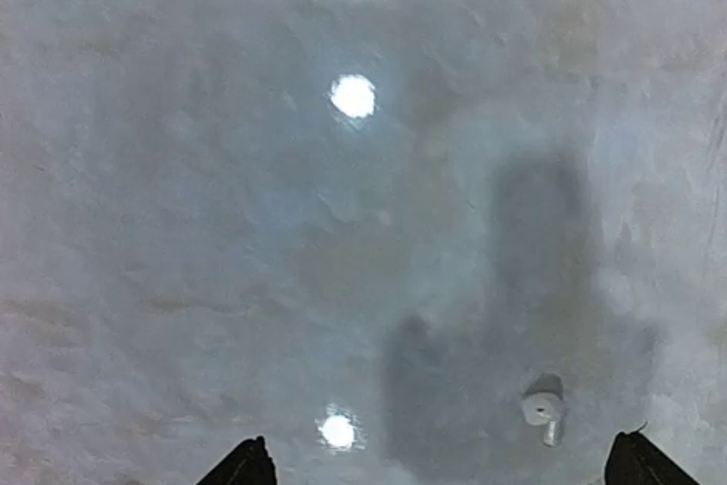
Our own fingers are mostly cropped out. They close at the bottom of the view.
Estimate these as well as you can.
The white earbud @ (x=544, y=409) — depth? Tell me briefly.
0.228 m from the camera.
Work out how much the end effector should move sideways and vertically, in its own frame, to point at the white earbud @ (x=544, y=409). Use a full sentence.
It's 0.050 m to the right and 0.098 m down in the gripper's frame.
